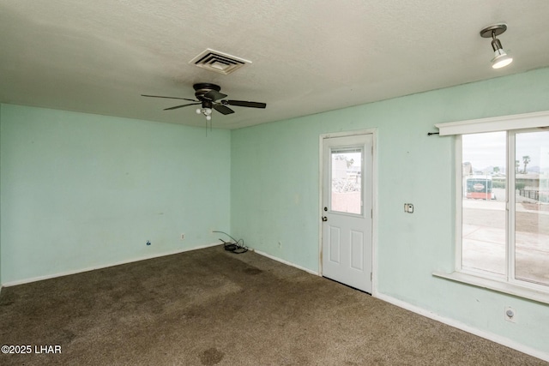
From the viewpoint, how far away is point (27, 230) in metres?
3.80

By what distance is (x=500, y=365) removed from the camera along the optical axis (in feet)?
7.13

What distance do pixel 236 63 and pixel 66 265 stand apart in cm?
416

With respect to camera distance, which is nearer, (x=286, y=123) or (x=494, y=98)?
(x=494, y=98)

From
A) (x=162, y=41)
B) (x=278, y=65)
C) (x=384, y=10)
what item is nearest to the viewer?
(x=384, y=10)

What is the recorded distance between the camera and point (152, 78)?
2605 mm

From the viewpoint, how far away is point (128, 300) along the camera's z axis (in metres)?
3.30

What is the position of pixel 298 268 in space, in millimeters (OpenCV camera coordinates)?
(390, 1419, 4383)

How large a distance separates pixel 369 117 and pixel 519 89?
4.76 feet

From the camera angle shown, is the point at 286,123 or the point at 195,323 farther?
the point at 286,123

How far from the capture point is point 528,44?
1.86 meters

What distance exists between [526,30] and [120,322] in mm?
4203

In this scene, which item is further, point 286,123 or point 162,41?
point 286,123

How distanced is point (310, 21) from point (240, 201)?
4.45 m

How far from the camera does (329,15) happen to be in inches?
60.4

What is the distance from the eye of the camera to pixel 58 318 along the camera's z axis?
9.43 ft

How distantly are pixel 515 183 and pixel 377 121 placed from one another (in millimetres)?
1527

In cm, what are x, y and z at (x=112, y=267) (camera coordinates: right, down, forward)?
(-272, 142, 446)

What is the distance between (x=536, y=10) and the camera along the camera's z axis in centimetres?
148

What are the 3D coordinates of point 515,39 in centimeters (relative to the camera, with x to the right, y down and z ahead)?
(164, -97, 180)

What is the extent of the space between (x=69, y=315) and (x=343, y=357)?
9.66ft

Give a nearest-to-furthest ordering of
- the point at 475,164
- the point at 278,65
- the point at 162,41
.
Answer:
the point at 162,41 < the point at 278,65 < the point at 475,164

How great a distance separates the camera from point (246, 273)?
418 cm
